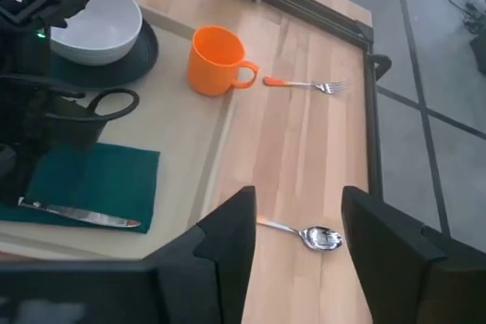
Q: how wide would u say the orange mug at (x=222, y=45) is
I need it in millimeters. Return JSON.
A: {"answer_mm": 101}
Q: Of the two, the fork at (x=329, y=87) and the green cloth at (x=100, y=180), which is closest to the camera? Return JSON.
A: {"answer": "green cloth"}
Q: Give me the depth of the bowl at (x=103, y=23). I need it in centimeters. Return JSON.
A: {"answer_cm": 49}
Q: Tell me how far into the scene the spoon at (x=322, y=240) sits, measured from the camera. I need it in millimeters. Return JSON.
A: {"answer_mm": 500}
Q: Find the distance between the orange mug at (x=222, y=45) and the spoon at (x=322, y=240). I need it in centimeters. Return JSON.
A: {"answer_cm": 38}
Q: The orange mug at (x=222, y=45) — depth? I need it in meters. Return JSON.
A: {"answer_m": 0.52}
